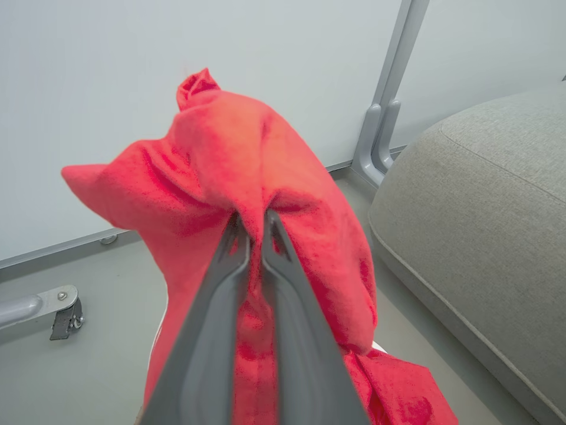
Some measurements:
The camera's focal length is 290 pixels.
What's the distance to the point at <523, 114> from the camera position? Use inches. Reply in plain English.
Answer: In camera coordinates, the point at <523, 114> has a depth of 17.9 inches.
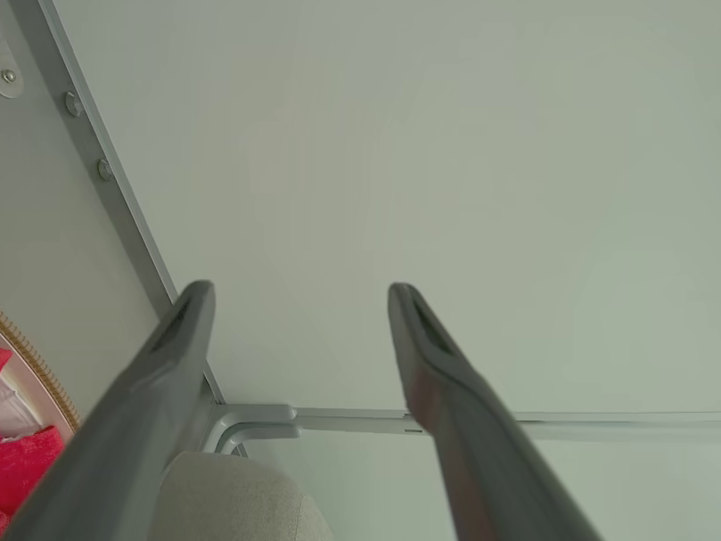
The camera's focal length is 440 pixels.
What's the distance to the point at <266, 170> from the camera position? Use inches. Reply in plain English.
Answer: In camera coordinates, the point at <266, 170> has a depth of 23.6 inches.
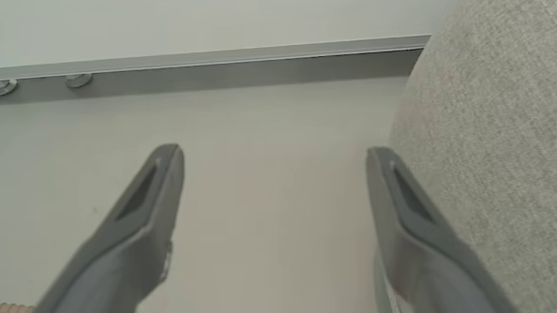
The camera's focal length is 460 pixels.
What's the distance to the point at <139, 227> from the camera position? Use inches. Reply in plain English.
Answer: In camera coordinates, the point at <139, 227> has a depth of 3.3 inches.
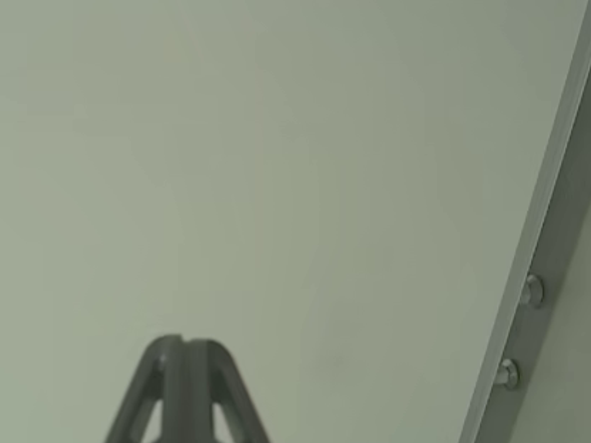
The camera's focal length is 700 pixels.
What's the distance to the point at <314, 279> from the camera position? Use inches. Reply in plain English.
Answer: In camera coordinates, the point at <314, 279> has a depth of 28.1 inches.
